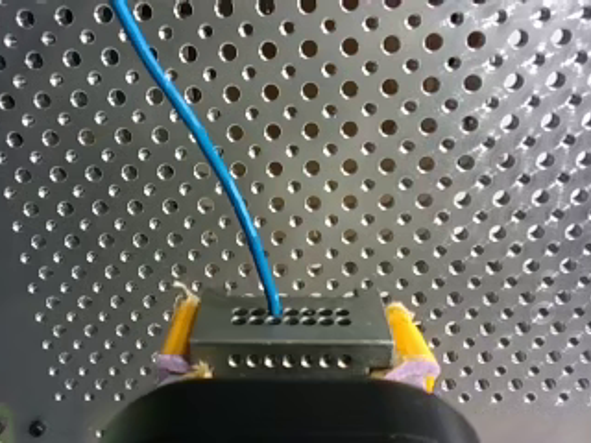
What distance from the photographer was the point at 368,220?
31.3 centimetres

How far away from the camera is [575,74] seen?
0.277 m

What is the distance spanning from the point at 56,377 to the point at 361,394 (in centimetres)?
33.1

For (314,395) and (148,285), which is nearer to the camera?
(314,395)

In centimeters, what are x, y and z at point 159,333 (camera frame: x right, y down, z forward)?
(-8.5, 7.0, 34.5)

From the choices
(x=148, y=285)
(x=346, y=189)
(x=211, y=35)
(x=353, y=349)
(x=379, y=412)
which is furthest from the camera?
(x=148, y=285)

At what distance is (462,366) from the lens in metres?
0.341

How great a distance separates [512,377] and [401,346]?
258 millimetres

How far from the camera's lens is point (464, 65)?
10.93 inches

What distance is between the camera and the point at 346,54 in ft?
0.915

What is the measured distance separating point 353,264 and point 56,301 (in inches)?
7.22

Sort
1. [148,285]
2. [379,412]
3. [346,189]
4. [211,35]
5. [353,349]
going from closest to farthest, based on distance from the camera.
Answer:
[379,412], [353,349], [211,35], [346,189], [148,285]

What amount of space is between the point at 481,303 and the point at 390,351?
23.3 cm

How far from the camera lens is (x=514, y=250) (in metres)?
0.314

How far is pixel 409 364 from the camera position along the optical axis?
11.4 cm

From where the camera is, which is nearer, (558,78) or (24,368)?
(558,78)

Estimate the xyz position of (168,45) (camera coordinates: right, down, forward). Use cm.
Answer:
(-6.3, -8.8, 28.0)

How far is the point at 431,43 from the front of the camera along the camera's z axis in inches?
10.92

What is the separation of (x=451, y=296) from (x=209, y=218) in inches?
5.84

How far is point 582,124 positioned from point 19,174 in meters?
0.301

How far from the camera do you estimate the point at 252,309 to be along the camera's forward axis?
4.72 inches

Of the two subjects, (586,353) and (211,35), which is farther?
(586,353)

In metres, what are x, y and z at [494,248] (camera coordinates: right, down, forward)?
(0.110, 0.015, 0.311)
